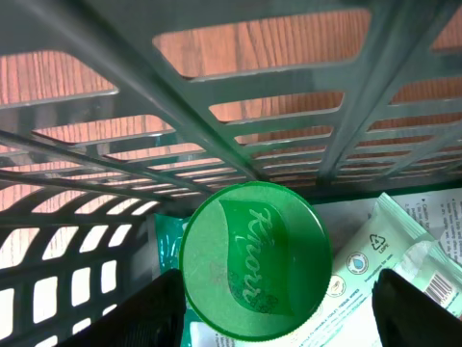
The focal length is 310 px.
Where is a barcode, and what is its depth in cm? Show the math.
Location: (439, 290)
Edges: (430, 282), (450, 297)
Size in pixels = sqrt((450 - 430)^2 + (297 - 282)^2) = 25 px
True size: about 1.6 cm
Depth = focal length * true size / size in pixels = 310 * 1.6 / 25 = 19.8 cm
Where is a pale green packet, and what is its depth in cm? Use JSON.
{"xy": [425, 266], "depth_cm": 19.1}
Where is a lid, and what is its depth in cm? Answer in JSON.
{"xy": [254, 256], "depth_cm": 13.4}
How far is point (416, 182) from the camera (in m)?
0.20
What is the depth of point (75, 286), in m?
0.17
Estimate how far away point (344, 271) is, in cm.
19.0
